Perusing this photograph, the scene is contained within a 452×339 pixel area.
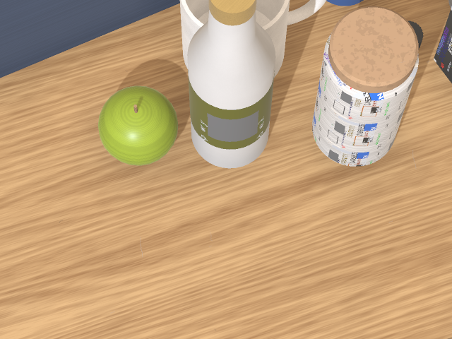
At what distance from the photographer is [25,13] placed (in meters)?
1.001

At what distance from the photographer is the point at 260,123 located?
0.989 m

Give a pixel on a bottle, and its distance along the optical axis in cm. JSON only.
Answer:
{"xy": [230, 85], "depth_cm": 91.2}

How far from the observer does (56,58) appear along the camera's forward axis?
42.56 inches

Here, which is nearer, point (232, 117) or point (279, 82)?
point (232, 117)

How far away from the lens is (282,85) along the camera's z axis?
107.4 cm

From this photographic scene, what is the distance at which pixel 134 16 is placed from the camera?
1084 millimetres

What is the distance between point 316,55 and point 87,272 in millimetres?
249

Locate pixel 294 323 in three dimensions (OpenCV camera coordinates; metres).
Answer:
(0.051, 0.113, 1.007)

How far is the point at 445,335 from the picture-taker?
100.5 cm

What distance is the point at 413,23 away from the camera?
1.076 meters

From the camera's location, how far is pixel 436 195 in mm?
1042

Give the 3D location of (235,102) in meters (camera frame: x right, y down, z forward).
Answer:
(0.006, -0.046, 0.929)

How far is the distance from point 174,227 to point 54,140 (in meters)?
0.117

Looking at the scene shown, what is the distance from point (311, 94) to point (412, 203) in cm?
11.7

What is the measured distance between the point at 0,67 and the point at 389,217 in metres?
0.320

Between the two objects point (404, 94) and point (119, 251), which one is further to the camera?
point (119, 251)

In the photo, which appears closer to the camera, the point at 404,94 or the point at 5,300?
the point at 404,94
